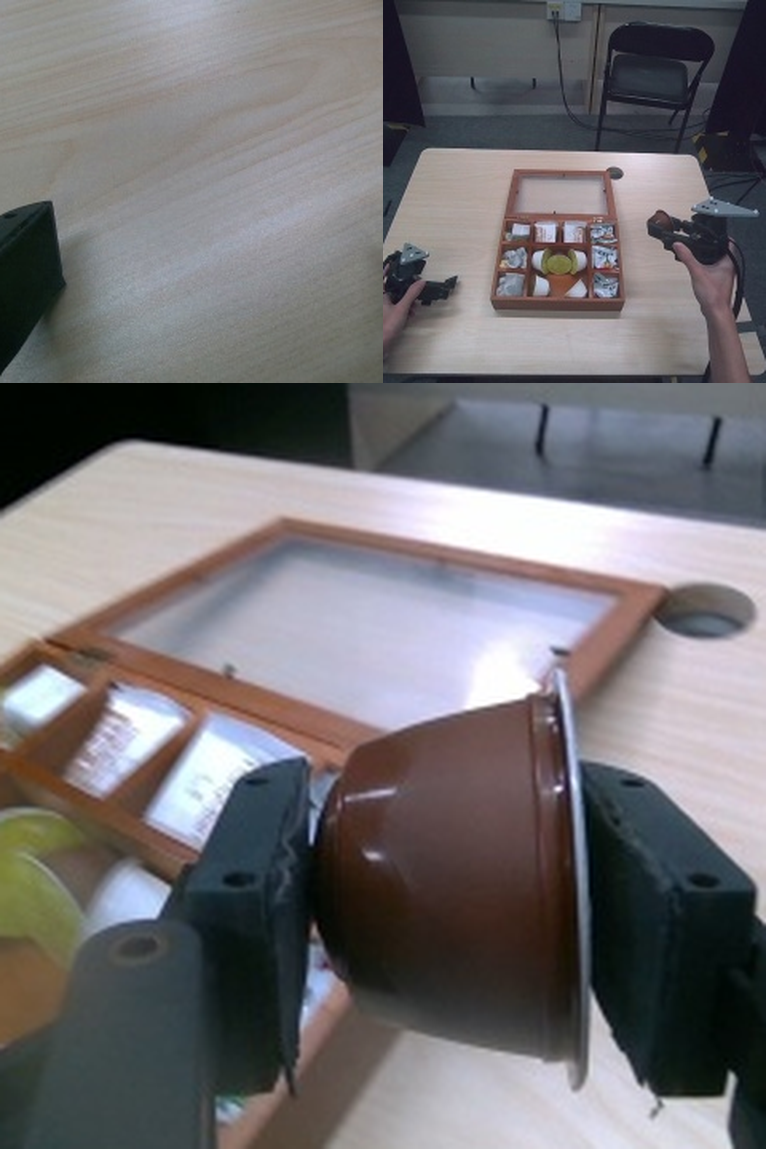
Q1. Is the brown capsule at (443,872) further back in the scene than the surface at (611,628)?
A1. No

Q2. How far back from the box at (68,645) is the surface at (743,401) along the optical axis? Reply in plain English.
A2. Along the optical axis, the surface at (743,401) is offset behind the box at (68,645) by 118.3 cm.

Q3. Not the pixel distance, the real one: how far is the box at (68,645) from the brown capsule at (443,872)? Reply in plain English.
A3. The distance from the box at (68,645) to the brown capsule at (443,872) is 34.4 cm.

